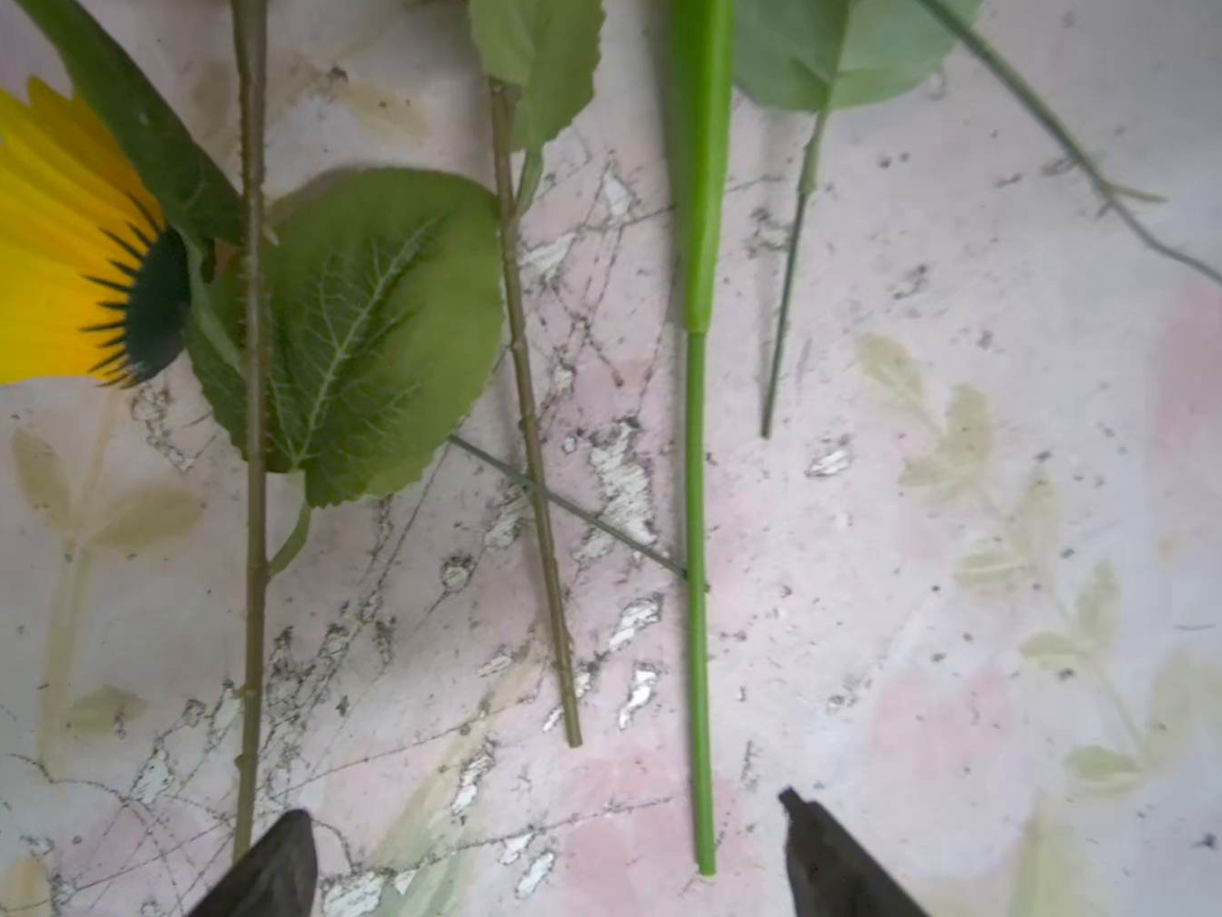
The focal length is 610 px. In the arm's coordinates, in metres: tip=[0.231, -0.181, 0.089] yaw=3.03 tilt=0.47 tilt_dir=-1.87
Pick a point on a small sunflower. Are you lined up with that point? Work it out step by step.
Small sunflower: pixel (44, 257)
Going straight down, the gripper lands at: (529, 685)
Error right in the picture ≈ -0.093 m
Error up in the picture ≈ 0.093 m
Picture right, in the arm's axes = (cos(yaw), sin(yaw)) = (cos(3.03), sin(3.03)) = (-0.994, 0.111)
Picture up, in the arm's axes = (-sin(yaw), cos(yaw)) = (-0.111, -0.994)
Move = error right · picture right + error up · picture up = -0.093 · (-0.994, 0.111) + 0.093 · (-0.111, -0.994) = (0.082, -0.103) m
Target = tip + move = (0.231, -0.181) + (0.082, -0.103) = (0.313, -0.284) m
Distance to move = √(0.082² + (-0.103)²) = 0.132 m
Lined up (within 0.02 m)? 0.132 ≥ 0.02, so no
